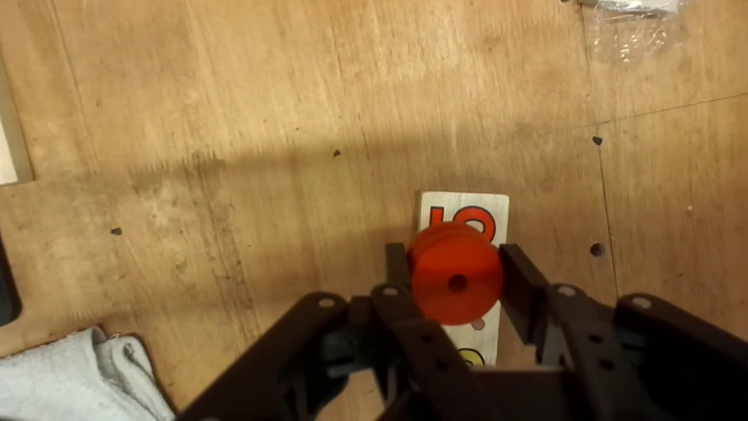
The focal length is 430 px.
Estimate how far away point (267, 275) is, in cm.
27.1
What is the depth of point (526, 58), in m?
0.261
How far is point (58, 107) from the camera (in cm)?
25.4
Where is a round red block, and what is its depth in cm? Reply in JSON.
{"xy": [444, 304], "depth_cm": 16.1}
